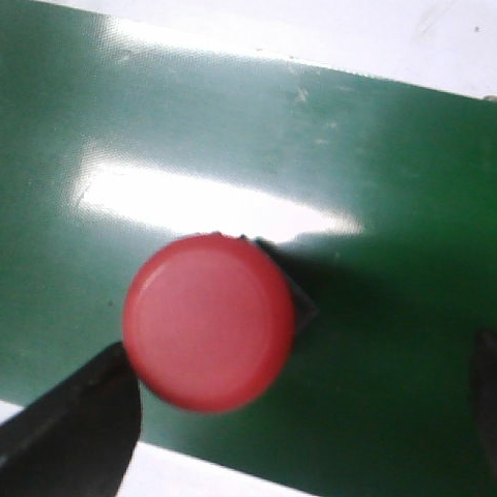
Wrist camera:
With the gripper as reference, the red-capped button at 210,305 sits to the left.
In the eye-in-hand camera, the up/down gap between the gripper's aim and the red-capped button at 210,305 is 2.4 centimetres up.
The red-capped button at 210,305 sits 9.8 centimetres from the camera.
